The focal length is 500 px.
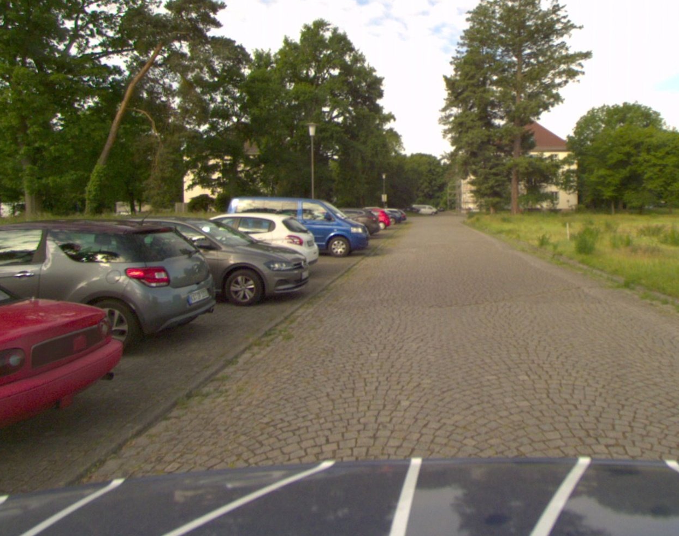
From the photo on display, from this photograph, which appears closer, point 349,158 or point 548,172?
point 548,172

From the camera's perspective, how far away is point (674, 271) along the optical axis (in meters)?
10.2

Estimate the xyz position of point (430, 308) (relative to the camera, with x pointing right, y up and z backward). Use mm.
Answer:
(1591, -672, -8371)

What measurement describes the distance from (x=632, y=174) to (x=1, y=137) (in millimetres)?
60854

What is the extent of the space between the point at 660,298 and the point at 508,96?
46.0 meters

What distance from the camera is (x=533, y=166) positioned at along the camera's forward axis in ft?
156

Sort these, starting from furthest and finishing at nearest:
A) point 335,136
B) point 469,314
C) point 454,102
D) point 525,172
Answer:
point 335,136
point 454,102
point 525,172
point 469,314

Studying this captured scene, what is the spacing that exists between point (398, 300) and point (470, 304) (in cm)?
136

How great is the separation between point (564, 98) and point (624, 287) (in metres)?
46.6

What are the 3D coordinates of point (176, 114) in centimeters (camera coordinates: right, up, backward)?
(-1319, 1299, -4301)

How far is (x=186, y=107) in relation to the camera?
132ft

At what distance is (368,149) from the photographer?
64.2 meters

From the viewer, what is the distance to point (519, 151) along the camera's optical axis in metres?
52.7

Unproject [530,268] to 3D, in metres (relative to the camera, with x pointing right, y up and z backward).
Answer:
(5.34, -0.03, -13.13)

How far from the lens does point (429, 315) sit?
784 cm

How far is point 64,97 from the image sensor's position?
43372mm

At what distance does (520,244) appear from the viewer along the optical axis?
20805 millimetres

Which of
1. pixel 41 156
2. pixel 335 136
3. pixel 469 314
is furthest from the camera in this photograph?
pixel 335 136

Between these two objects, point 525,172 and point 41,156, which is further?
point 525,172

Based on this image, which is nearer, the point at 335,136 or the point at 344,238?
the point at 344,238

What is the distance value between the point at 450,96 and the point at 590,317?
52.1m

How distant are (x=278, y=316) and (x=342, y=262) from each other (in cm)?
792

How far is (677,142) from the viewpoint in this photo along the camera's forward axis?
47.6 metres
